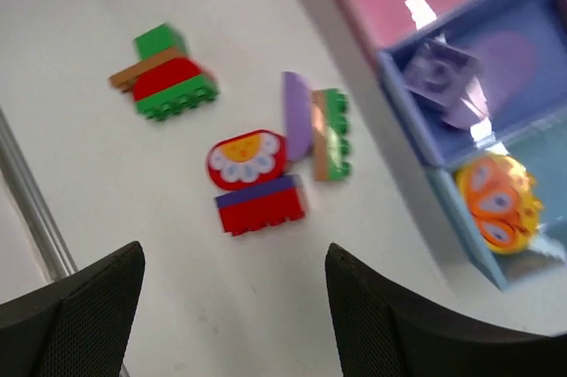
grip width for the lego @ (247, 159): 37 mm.
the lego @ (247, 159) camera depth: 291 mm.
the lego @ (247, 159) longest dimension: 63 mm.
